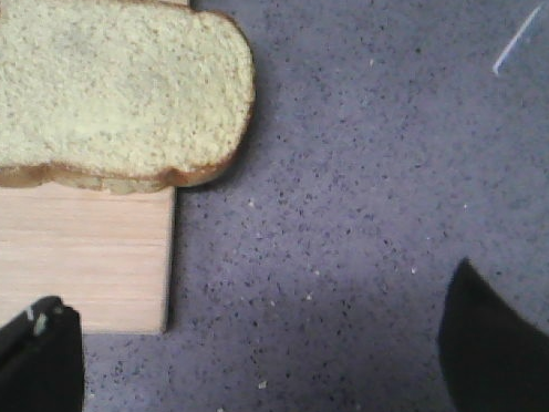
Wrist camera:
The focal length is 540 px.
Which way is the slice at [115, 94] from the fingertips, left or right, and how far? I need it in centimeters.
Around 7.3 cm left.
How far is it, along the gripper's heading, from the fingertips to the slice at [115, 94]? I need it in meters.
Something like 0.183 m.
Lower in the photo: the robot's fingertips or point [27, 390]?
Point [27, 390] is lower in the photo.
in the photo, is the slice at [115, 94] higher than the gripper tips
Yes.
